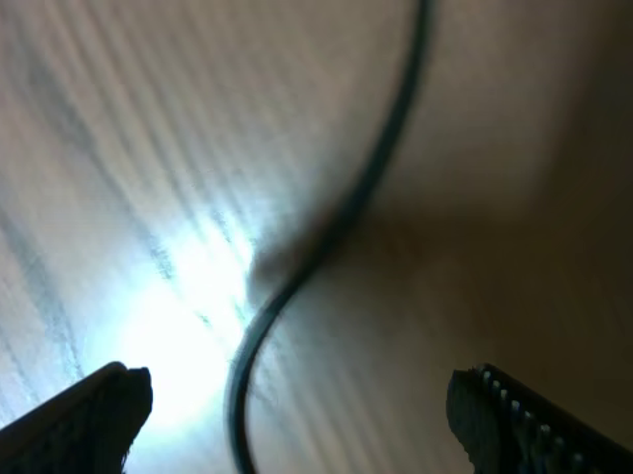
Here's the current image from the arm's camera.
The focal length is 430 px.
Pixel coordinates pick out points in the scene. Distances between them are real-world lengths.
<question>How far is the point at (24, 224) away from the point at (456, 368)? Reply in plain English.</question>
<answer>Somewhere around 5.9 inches.</answer>
<question>Straight-line distance, the point at (46, 228) to the point at (181, 29)? Reply in plain English.</question>
<answer>~3.1 inches</answer>
<question>Looking at this photo, what's the depth of the point at (379, 119)? Reply in plain English.</question>
<answer>Somewhere near 4.8 inches.</answer>
<question>How far would I have to move to get from the point at (517, 362) to the point at (379, 119) in a straight line? Reply in plain English.</question>
<answer>Looks like 3.2 inches.</answer>
<question>Would you say the point at (181, 29) sits under 3.1 inches away from the camera?</question>
<answer>No</answer>
<question>Check whether the distance from the camera to the point at (414, 407) is below 2.4 inches.</question>
<answer>No</answer>
<question>Along the viewing direction, how far away is the point at (517, 362)? Reply in plain English.</question>
<answer>Around 5.0 inches.</answer>
<question>In this photo, does the point at (46, 228) lie less than 4 inches from the point the shot was taken from?</question>
<answer>No</answer>
